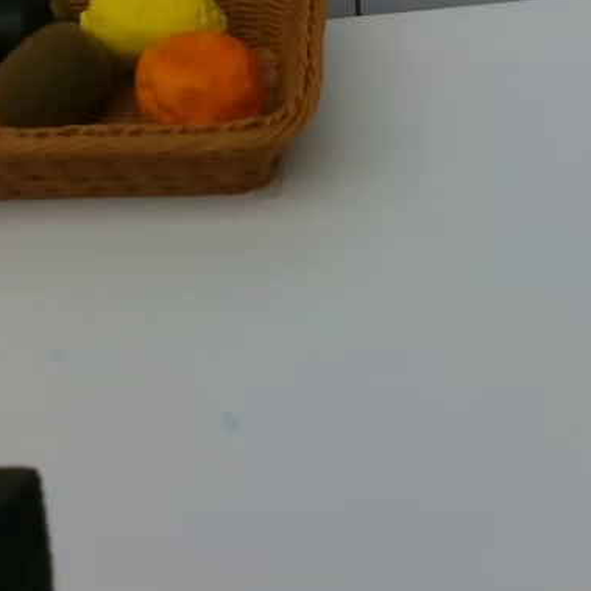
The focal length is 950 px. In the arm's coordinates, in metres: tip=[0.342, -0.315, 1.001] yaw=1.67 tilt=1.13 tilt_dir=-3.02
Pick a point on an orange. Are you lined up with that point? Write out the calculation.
Orange: at (197, 78)
Spot straight below the gripper: below the picture
Gap right in the picture ~ -0.081 m
Gap up in the picture ~ 0.367 m
Picture right, in the arm's axes = (cos(yaw), sin(yaw)) = (cos(1.67), sin(1.67)) = (-0.099, 0.995)
Picture up, in the arm's axes = (-sin(yaw), cos(yaw)) = (-0.995, -0.099)
Move = gap right * picture right + gap up * picture up = -0.081 * (-0.099, 0.995) + 0.367 * (-0.995, -0.099) = (-0.357, -0.117) m
Target = tip + move = (0.342, -0.315) + (-0.357, -0.117) = (-0.015, -0.432) m
Length of the move = sqrt((-0.357)**2 + (-0.117)**2) = 0.376 m
Lined up (within 0.02 m)? 0.376 >= 0.02, so no
